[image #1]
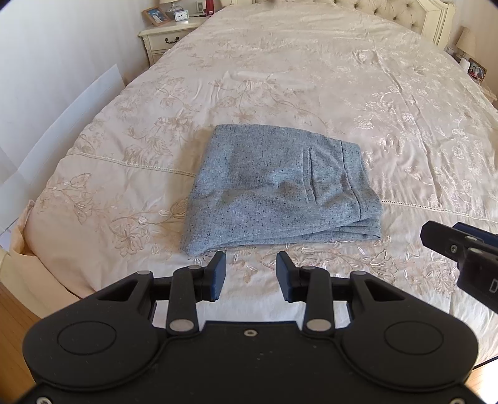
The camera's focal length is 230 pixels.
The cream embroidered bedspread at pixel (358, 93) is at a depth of 54.8 cm.
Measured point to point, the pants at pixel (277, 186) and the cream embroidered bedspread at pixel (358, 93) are 43.0 cm apart.
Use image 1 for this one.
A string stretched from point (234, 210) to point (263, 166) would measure 9.0 cm.
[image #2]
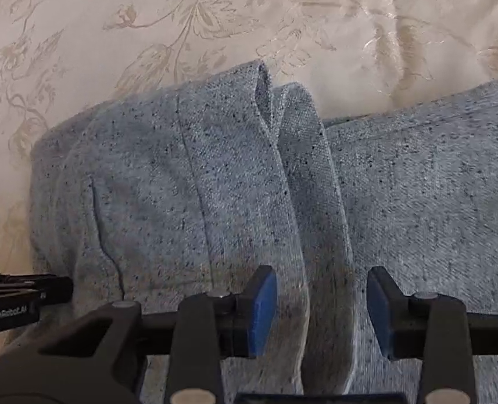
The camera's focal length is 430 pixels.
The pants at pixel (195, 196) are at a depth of 18.6 cm.
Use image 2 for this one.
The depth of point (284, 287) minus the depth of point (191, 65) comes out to -13.0 cm.
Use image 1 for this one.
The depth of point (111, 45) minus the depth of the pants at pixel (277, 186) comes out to 70.9 cm.
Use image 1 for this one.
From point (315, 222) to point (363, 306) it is 25.7 cm.
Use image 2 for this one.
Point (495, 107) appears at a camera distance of 17.2 cm.
